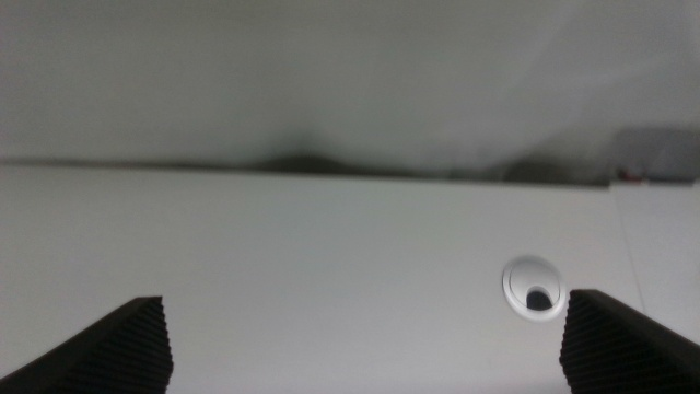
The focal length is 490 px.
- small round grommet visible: Y
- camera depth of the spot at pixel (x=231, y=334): 0.399 m
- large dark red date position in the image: No large dark red date visible
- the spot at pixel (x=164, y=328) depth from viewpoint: 0.118 m
